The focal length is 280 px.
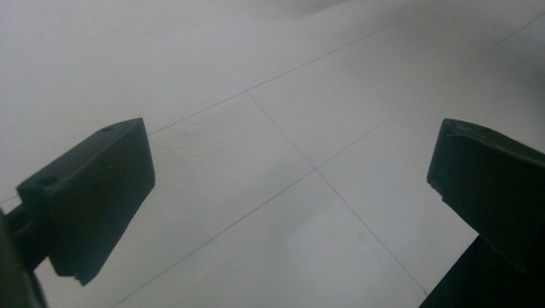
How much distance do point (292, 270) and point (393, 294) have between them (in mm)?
65

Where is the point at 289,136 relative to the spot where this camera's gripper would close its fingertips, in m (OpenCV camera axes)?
(0.009, -0.010, 0.117)

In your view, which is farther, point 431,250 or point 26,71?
point 26,71

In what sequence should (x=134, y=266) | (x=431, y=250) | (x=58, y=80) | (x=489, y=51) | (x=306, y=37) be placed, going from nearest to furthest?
(x=134, y=266), (x=431, y=250), (x=58, y=80), (x=306, y=37), (x=489, y=51)

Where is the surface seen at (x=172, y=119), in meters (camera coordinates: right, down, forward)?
(-0.078, -0.027, 0.219)

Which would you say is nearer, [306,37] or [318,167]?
[318,167]

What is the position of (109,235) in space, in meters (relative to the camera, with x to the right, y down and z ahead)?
(-0.041, 0.021, 0.070)

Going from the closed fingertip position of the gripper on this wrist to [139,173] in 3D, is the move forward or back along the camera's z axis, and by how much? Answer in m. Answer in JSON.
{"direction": "back", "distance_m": 0.027}

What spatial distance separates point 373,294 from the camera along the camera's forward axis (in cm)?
17.2

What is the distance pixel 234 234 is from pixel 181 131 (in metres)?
0.090

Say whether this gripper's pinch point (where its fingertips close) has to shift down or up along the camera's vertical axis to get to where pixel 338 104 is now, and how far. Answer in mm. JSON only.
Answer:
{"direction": "up", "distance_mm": 40}

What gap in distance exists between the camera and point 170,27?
0.904 ft

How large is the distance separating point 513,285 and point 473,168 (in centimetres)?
17.9

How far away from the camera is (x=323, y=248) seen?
182mm

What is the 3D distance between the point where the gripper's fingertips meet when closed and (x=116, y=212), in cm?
6.1

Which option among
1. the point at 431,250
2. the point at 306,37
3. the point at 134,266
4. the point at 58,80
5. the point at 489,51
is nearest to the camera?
the point at 134,266

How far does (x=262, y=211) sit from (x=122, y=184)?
12.5cm

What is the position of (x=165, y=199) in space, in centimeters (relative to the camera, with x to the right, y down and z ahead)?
(-7.1, 3.0, 18.5)

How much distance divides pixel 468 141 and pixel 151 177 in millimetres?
89

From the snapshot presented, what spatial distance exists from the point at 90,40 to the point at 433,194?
32.3 cm

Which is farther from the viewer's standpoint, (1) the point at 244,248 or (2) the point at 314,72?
(2) the point at 314,72

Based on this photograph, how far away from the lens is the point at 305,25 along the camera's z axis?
1.005 ft

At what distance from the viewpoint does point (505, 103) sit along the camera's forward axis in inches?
11.06

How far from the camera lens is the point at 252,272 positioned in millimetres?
169

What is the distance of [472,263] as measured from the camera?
0.623 ft

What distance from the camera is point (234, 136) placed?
21.9cm

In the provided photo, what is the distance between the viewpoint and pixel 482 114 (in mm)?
268
